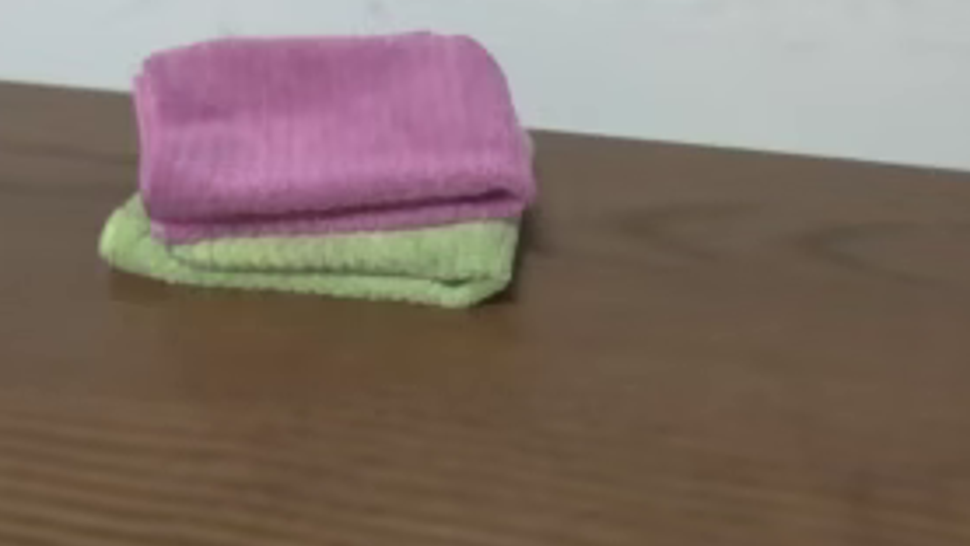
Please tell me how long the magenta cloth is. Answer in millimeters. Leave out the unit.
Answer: 152
